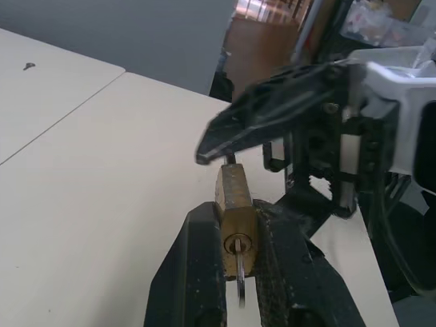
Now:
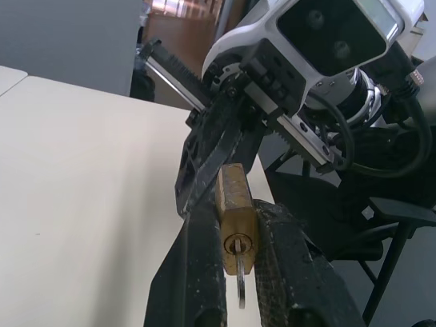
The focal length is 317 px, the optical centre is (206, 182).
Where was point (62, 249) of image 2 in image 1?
[149, 247]
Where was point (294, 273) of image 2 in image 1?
on the gripper
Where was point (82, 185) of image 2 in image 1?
[170, 184]
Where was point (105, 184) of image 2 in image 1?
[191, 185]
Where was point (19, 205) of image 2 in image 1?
[112, 197]
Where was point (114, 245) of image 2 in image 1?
hidden
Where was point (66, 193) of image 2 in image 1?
[155, 191]
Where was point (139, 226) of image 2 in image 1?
hidden
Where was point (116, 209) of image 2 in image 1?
hidden
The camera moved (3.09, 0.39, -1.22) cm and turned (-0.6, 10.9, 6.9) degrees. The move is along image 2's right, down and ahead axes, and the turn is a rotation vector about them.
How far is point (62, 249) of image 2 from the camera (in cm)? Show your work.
Same point in image 1: (149, 247)
Lens distortion: small
Without the rotation = (149, 247) rotated by (0.6, -10.9, -6.9) degrees = (93, 257)
Parallax in x = 93 - 62 = 31 px
Pixels from centre = 93 - 206 = -113 px
Depth = (focal length · move right - pixels from centre · move ahead) / parallax = (317 · 3.09 - (-113) · (-1.22)) / 31 = (979.53 - 137.86) / 31 = 841.67 / 31 = 27.2 cm
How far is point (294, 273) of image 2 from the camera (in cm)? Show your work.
Same point in image 1: it moves with the camera, so can't triangulate
Depth ≈ 6.3 cm
